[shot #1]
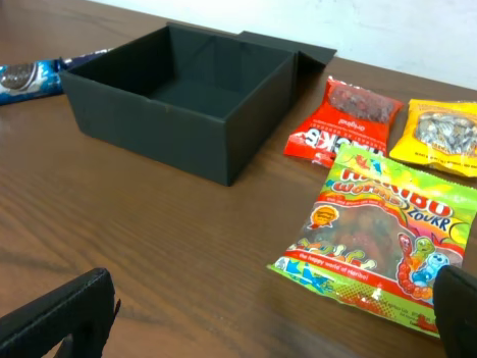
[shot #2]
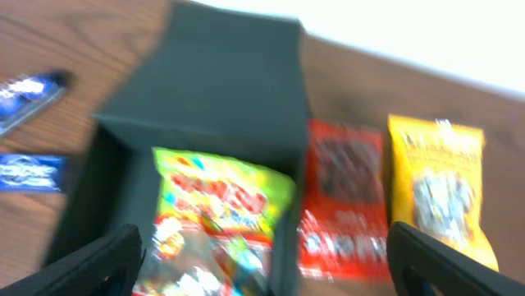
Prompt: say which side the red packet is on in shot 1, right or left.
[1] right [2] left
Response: [1]

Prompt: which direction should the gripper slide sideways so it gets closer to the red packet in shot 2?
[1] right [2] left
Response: [1]

